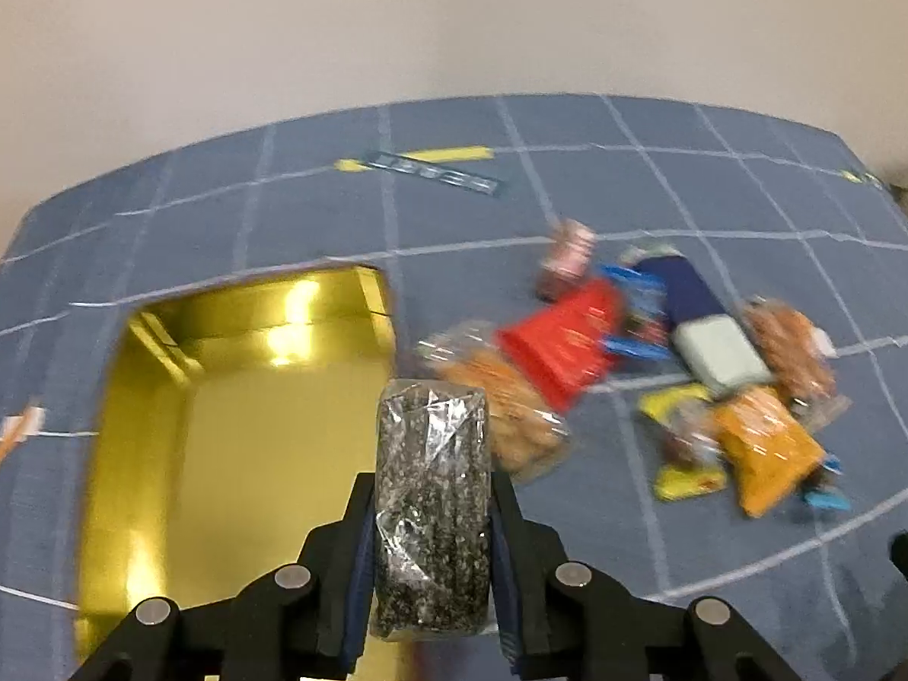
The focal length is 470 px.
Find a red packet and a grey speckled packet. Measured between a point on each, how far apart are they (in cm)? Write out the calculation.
Red packet: at (556, 347), depth ≈ 26.5 cm
Grey speckled packet: at (434, 456), depth ≈ 10.3 cm
Gap in the image plane ≈ 7.8 cm
Depth gap = 26.5 - 10.3 = 16.2 cm
Total distance = √(gap in the image plane² + depth gap²) = √(7.8² + 16.2²) = 18.0 cm
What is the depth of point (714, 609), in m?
0.062
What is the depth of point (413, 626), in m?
0.093
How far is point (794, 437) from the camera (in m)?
0.209
